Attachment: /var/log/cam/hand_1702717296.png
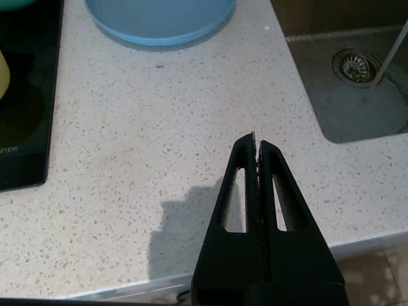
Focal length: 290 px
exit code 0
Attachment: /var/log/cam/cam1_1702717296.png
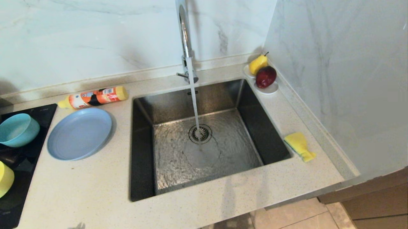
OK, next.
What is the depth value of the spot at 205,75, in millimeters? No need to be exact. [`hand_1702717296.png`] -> 348
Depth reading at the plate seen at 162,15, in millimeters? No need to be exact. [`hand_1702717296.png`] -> 390
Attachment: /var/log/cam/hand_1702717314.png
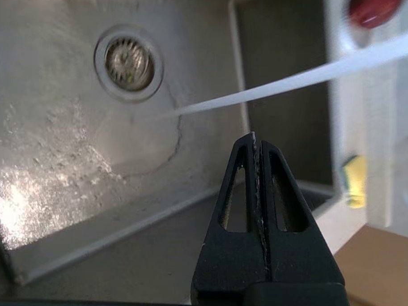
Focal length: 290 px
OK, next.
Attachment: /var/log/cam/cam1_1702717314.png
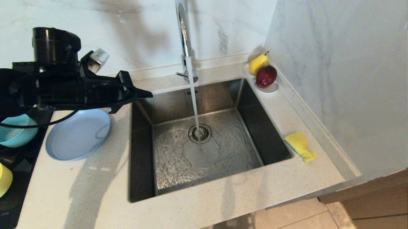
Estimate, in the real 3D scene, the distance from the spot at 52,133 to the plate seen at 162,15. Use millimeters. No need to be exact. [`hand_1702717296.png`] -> 204
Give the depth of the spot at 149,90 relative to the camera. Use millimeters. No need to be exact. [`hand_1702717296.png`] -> 338
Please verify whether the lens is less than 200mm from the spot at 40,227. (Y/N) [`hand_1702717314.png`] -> N
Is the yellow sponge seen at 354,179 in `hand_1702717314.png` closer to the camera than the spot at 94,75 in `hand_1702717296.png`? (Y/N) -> N
